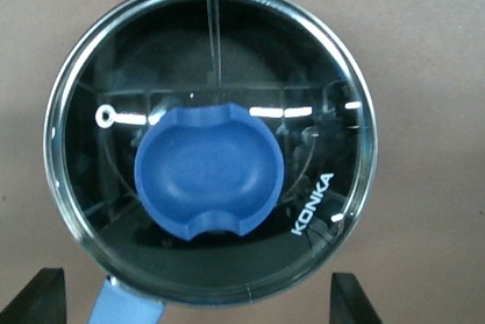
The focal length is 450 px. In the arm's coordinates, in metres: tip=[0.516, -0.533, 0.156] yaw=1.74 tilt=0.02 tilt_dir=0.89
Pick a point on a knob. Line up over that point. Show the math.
Knob: pixel (209, 174)
Spot straight below the gripper: (205, 230)
Error right in the picture ≈ 0.005 m
Error up in the picture ≈ 0.039 m
Picture right, in the arm's axes = (cos(yaw), sin(yaw)) = (cos(1.74), sin(1.74)) = (-0.168, 0.986)
Picture up, in the arm's axes = (-sin(yaw), cos(yaw)) = (-0.986, -0.168)
Move = error right × picture right + error up × picture up = 0.005 × (-0.168, 0.986) + 0.039 × (-0.986, -0.168) = (-0.039, -0.002) m
Target = tip + move = (0.516, -0.533) + (-0.039, -0.002) = (0.477, -0.535) m
Length of the move = √((-0.039)² + (-0.002)²) = 0.039 m
Already lined up (within 0.02 m)? 0.039 ≥ 0.02, so no
